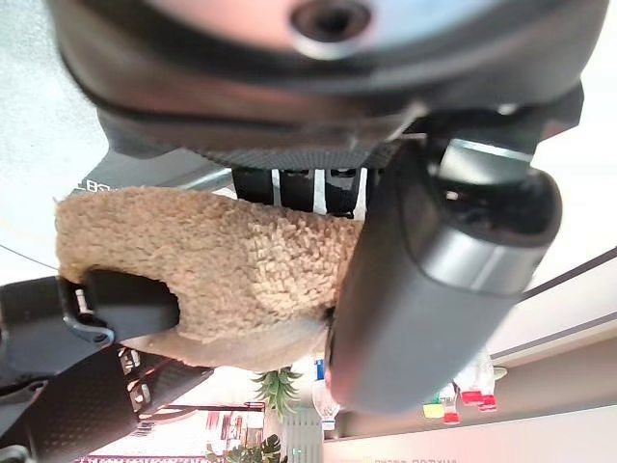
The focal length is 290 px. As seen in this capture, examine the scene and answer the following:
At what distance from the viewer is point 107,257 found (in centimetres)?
12.0

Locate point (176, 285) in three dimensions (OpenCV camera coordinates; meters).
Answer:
(-0.063, 0.017, 0.126)

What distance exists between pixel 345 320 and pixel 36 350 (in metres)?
0.109

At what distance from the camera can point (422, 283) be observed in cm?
6.0

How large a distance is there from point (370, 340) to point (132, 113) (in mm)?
72

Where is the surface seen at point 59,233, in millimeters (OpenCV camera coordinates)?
(-108, -5, 119)

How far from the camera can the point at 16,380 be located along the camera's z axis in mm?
104

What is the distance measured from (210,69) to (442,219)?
0.152 ft

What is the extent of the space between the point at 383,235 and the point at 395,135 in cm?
2.1

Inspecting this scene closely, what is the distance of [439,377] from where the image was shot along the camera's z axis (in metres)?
0.081

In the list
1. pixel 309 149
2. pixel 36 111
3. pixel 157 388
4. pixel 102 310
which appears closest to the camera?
pixel 309 149

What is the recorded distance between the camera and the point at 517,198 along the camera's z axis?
0.058 meters

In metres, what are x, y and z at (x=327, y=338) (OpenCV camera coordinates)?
(0.001, 0.037, 0.116)

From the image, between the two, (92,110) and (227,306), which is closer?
(227,306)

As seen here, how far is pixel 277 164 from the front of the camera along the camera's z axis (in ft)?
0.243

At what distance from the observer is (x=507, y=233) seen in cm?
5.4

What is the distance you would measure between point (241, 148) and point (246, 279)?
0.068m

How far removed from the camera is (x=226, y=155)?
0.225 ft

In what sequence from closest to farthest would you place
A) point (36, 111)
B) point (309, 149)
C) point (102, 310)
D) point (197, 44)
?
point (197, 44)
point (309, 149)
point (102, 310)
point (36, 111)

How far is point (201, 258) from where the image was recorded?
12.1cm

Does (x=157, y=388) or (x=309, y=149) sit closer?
(x=309, y=149)

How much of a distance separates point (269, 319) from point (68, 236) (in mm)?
87

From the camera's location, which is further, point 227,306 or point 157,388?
point 157,388
